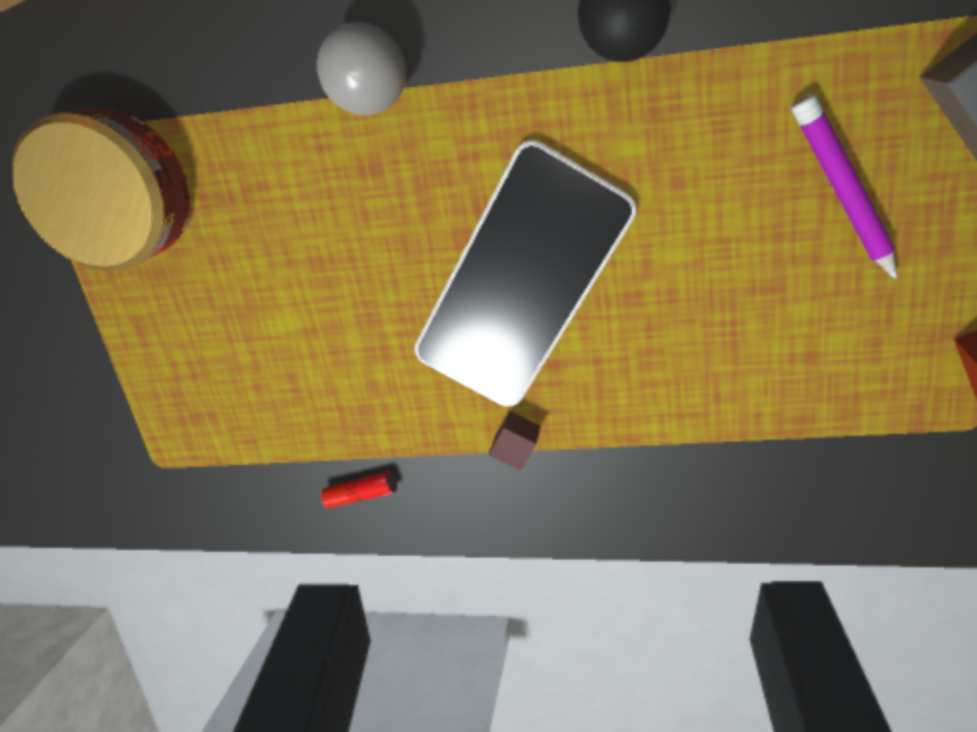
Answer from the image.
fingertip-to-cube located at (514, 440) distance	30.9 centimeters
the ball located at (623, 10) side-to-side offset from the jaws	right by 2.9 centimeters
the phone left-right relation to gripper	left
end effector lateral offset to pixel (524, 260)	left by 1.7 centimeters
